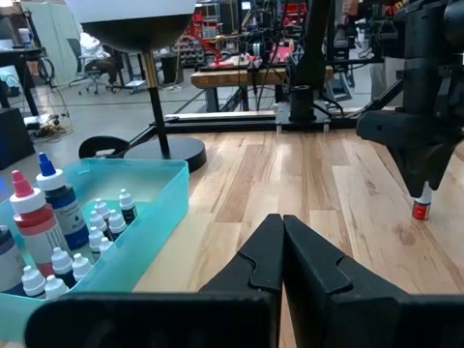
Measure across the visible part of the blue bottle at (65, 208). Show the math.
Physical size ≈ 12.1 cm
Edges: (38, 153), (84, 245)
Apparent size = √((84 - 38)² + (245 - 153)²) = 103 px
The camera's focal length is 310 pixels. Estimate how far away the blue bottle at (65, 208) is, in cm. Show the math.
Depth = focal length · physical size / apparent size = 310 · 12.1 / 103 = 36.4 cm
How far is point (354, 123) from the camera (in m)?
0.729
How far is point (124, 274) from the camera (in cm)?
31.1
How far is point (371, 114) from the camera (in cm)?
32.6
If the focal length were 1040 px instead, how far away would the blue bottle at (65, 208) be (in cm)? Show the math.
Depth = focal length · physical size / apparent size = 1040 · 12.1 / 103 = 122.2 cm
